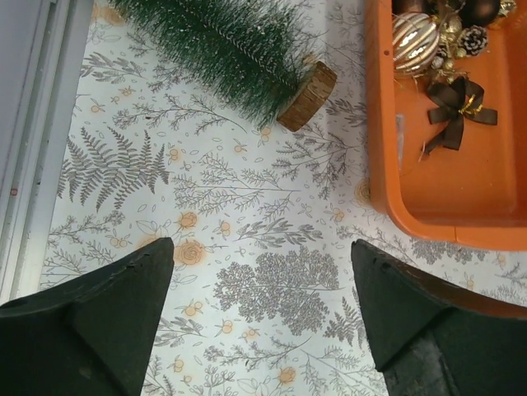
The orange tray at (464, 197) lies to the gripper's right.
Ignoring sideways offset, the gold striped ball is ahead of the fingertips along the gripper's pointing direction by 30.7 centimeters.
The horizontal offset in the image from the tool tip to the gold striped ball is 17.6 centimeters to the right.
The orange tray lies ahead of the gripper tips, along the gripper axis, by 20.6 centimeters.
